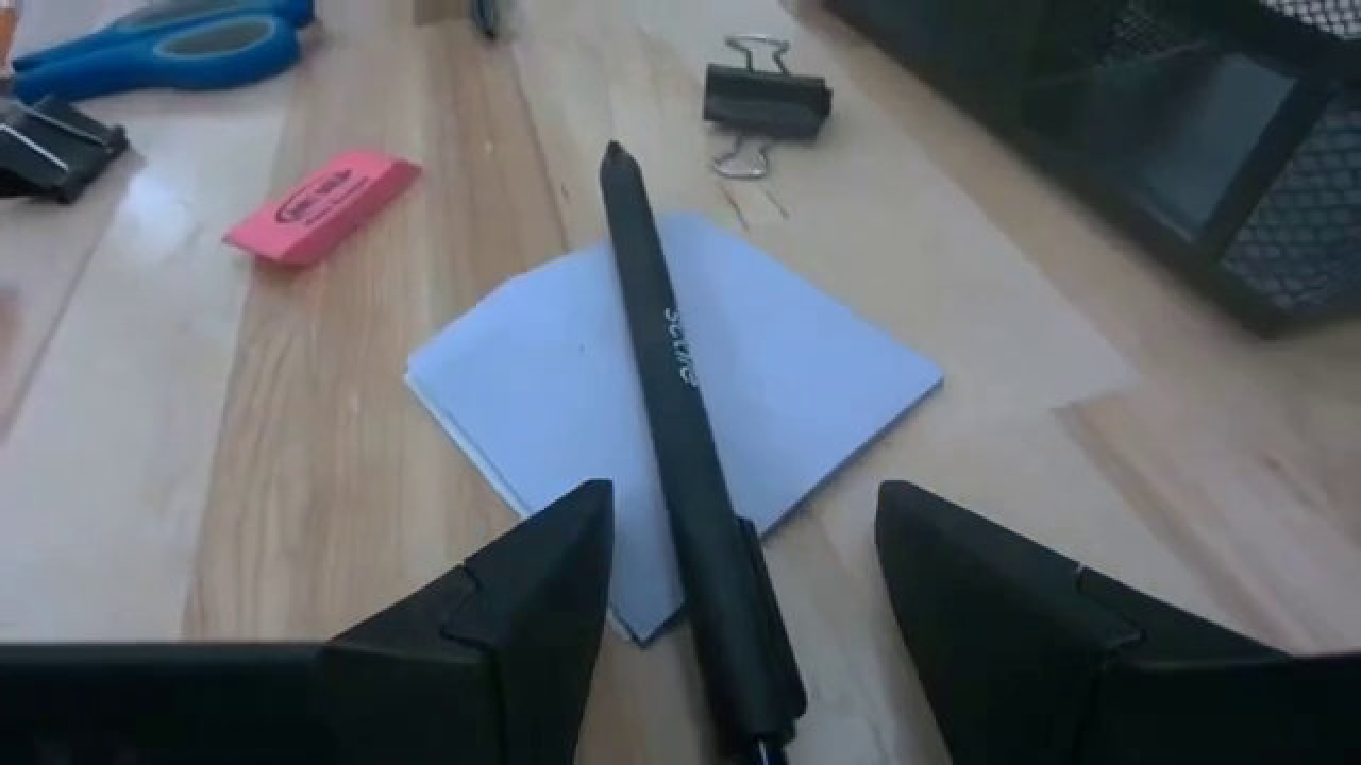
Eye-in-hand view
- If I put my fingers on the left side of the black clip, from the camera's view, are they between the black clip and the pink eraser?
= yes
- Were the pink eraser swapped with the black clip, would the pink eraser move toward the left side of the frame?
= no
